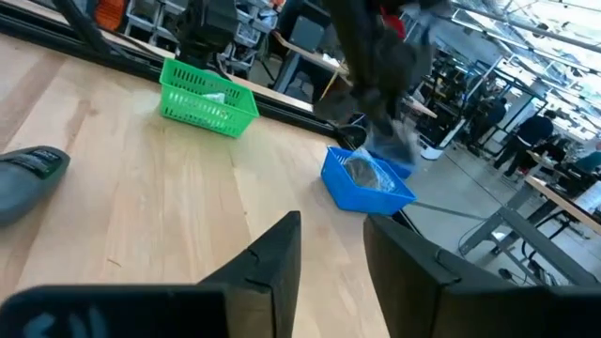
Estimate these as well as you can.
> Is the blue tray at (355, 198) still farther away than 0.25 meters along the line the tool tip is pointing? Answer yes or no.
yes
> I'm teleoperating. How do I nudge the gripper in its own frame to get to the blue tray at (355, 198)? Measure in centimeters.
right by 7.1, down by 14.9 and forward by 33.0
